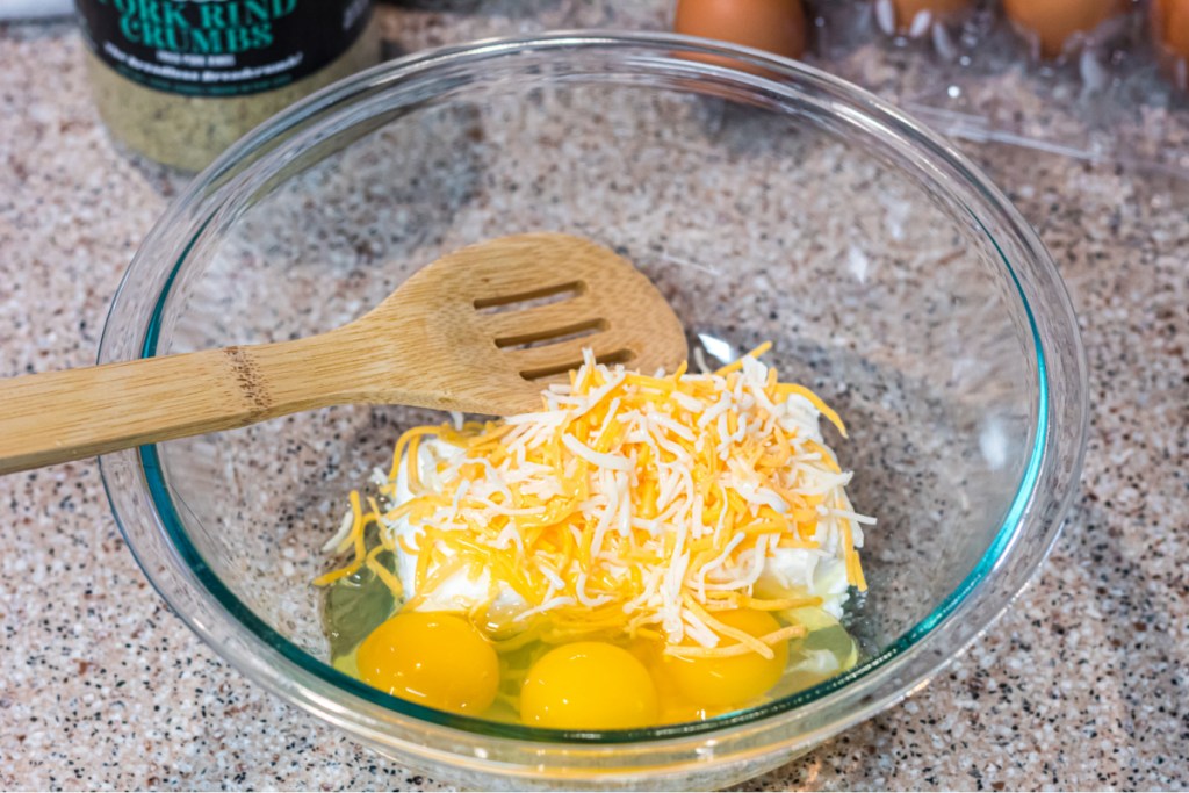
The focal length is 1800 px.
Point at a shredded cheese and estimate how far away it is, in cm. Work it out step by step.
Location: (620, 505)
Edge pixels: (339, 530), (848, 482)
Apparent size = √((848 − 339)² + (530 − 482)²) = 511 px
True size ≈ 13.2 cm
Depth = focal length × true size ÷ apparent size = 1800 × 13.2 ÷ 511 = 46.5 cm
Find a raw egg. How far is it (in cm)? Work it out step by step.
Location: (432, 662)
Edge pixels: (360, 643), (498, 680)
Apparent size = √((498 − 360)² + (680 − 643)²) = 143 px
True size ≈ 3.6 cm
Depth = focal length × true size ÷ apparent size = 1800 × 3.6 ÷ 143 = 45.3 cm
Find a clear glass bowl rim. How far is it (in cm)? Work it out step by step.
Location: (834, 694)
Edge pixels: (106, 459), (1083, 431)
Apparent size = √((1083 − 106)² + (459 − 431)²) = 977 px
True size ≈ 23.7 cm
Depth = focal length × true size ÷ apparent size = 1800 × 23.7 ÷ 977 = 43.7 cm
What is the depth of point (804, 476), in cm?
47.6
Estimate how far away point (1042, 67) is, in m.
0.615
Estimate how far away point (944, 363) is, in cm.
52.7
